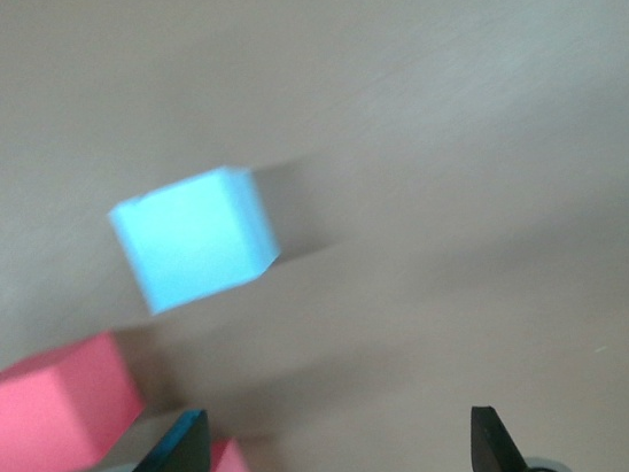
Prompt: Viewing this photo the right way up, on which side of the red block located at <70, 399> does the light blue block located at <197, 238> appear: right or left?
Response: right

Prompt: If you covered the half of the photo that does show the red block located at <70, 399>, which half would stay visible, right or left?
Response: right

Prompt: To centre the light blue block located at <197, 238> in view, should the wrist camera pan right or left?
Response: left

